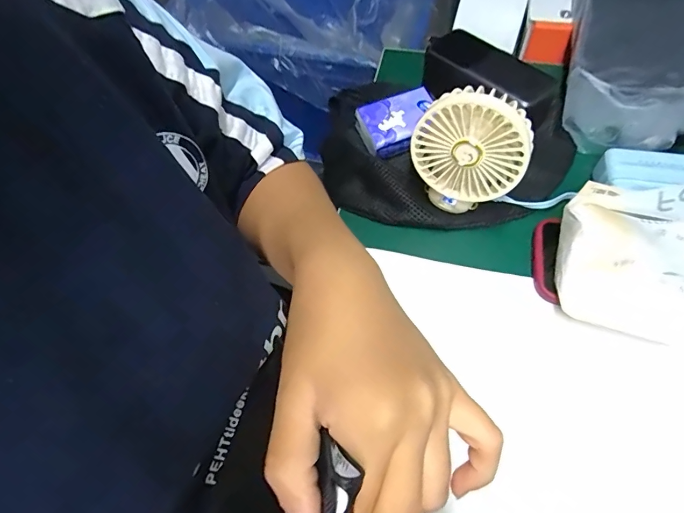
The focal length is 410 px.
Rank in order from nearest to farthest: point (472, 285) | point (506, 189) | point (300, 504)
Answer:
point (300, 504) < point (506, 189) < point (472, 285)

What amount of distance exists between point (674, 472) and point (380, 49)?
1.019 meters

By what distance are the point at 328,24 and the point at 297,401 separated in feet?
3.752

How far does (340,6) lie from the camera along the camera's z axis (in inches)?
41.79

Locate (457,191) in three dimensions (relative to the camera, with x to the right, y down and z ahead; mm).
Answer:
(98, -55, 354)

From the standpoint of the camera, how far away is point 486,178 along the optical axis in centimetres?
32.9

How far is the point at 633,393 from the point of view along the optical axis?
32.9 cm

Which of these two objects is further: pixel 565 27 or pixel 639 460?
pixel 565 27

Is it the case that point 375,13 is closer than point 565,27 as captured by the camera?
No

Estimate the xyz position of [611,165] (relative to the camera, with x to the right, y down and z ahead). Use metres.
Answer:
(0.242, -0.082, 0.374)

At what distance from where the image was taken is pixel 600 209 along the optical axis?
29.6 cm

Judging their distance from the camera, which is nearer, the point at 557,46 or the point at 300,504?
the point at 300,504

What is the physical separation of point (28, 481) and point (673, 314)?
39.3cm

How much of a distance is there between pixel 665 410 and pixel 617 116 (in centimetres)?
26.5

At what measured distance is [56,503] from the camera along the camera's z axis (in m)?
0.164

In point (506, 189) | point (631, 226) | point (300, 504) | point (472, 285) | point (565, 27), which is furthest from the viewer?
point (565, 27)

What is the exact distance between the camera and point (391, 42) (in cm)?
102.0

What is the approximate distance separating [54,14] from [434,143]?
246mm

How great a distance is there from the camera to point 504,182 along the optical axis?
324mm

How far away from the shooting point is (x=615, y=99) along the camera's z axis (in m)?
0.405

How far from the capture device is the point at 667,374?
317 millimetres

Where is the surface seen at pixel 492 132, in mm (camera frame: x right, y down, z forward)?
(110, -91, 302)

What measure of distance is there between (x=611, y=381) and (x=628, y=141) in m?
0.230
